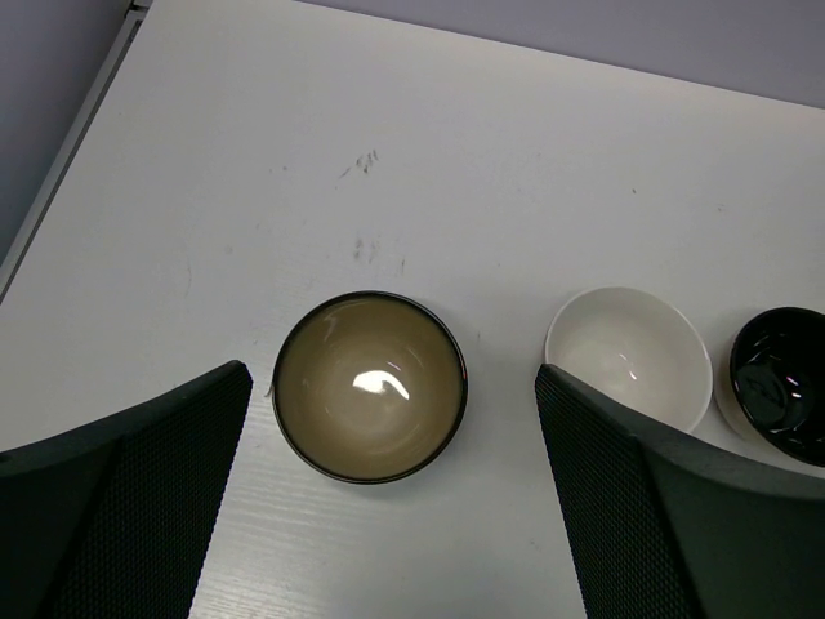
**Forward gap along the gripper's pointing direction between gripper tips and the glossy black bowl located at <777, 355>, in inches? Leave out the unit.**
5.8

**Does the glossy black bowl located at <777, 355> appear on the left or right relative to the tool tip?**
right

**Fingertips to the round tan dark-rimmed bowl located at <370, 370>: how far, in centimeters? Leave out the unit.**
22.4

